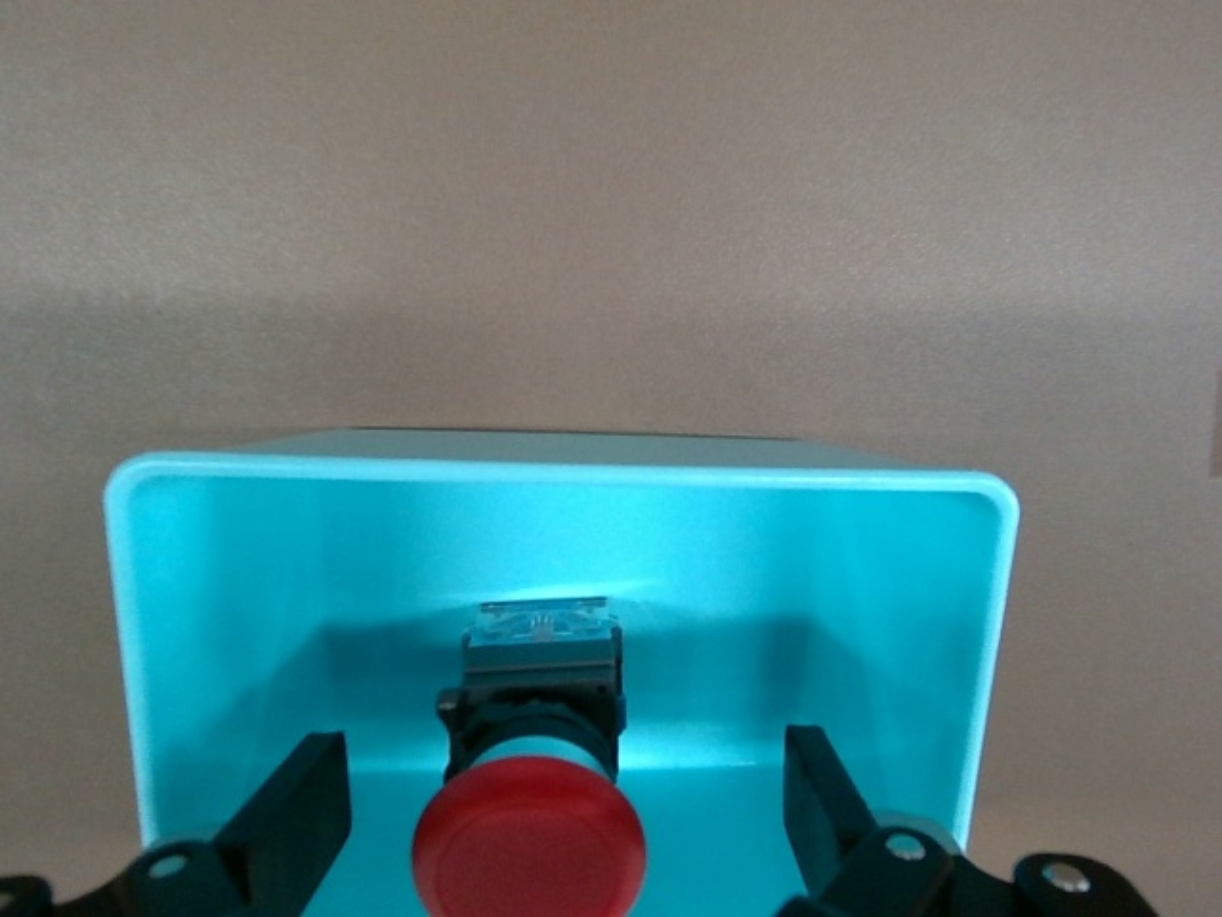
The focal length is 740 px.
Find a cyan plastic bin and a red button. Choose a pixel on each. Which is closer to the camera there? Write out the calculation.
Cyan plastic bin: at (302, 577), depth ~ 18.4 cm
Red button: at (531, 835), depth ~ 11.9 cm
Depths: 11.9 < 18.4
Closer to the camera: red button
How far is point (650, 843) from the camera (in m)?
0.187
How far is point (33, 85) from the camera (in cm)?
16.1
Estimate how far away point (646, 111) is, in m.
0.172
